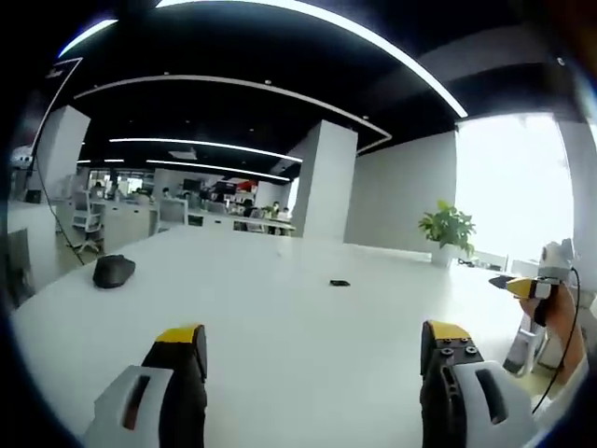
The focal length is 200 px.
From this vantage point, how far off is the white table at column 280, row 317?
8.7 in

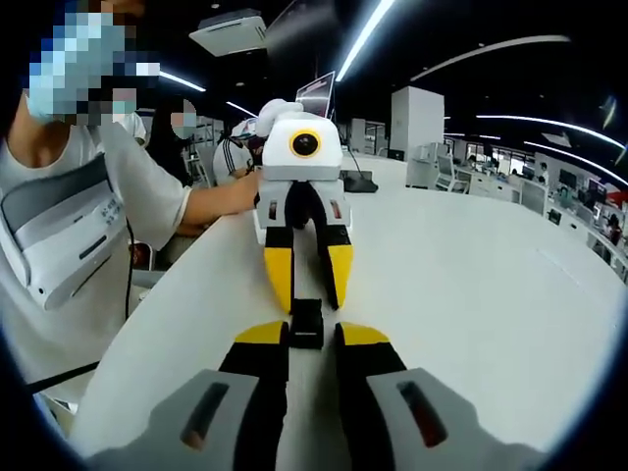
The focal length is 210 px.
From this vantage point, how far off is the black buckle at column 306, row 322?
5.1 in

